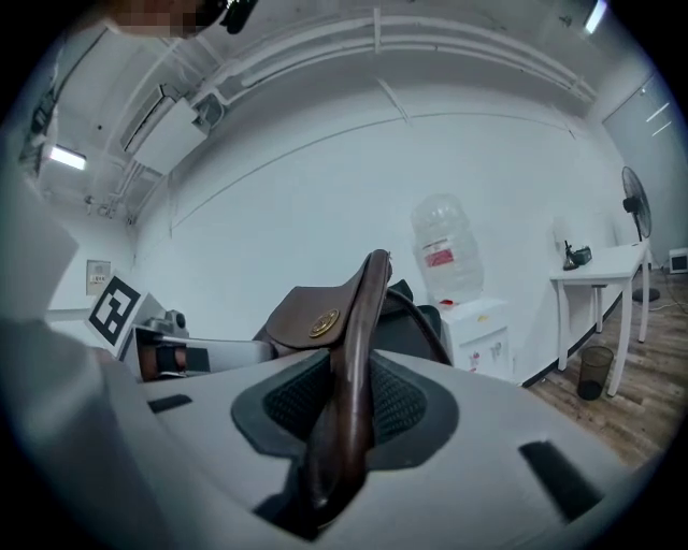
please estimate depth for point x=218, y=344
About 111 mm.
Q: distance between point x=258, y=279 and point x=413, y=193?
Somewhere around 1140 mm.
What's the camera depth reading for point x=217, y=157?
1218 mm.
Point x=287, y=140 and point x=386, y=361: distance?
Looks like 1560 mm.
Quick one: depth of point x=287, y=140?
Point x=287, y=140 sits about 1061 mm away.
